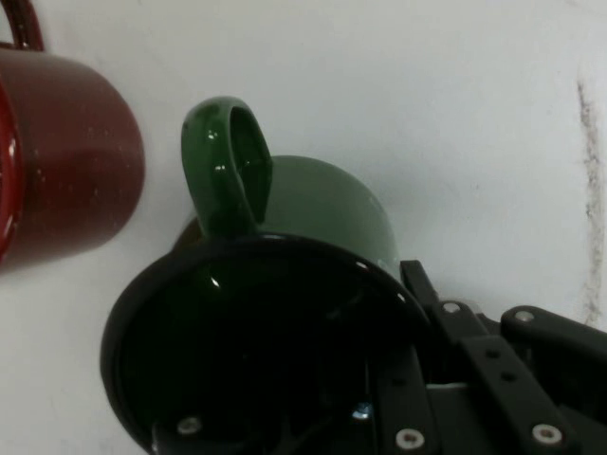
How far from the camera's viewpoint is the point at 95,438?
0.859ft

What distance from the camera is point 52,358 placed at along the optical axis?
0.857 feet

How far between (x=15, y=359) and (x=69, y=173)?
0.404ft

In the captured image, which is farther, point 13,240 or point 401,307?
point 13,240

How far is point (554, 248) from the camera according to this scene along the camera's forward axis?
221 mm

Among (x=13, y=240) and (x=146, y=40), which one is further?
(x=146, y=40)

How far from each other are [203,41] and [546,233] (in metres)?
0.155

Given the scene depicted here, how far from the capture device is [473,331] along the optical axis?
0.453 ft

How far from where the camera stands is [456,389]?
0.117 meters

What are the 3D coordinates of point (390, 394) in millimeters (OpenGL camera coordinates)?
(16, -32, -110)

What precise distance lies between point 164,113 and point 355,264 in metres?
0.137

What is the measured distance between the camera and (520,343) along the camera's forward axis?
0.463 feet

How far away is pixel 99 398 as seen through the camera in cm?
26.0

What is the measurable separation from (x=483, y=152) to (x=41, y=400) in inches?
8.72

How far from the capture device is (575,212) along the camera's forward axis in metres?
0.217

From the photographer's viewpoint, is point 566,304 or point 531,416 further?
point 566,304

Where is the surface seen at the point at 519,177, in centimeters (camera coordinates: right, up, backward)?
(8.2, 1.9, -21.9)

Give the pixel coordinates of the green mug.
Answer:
[321, 203]
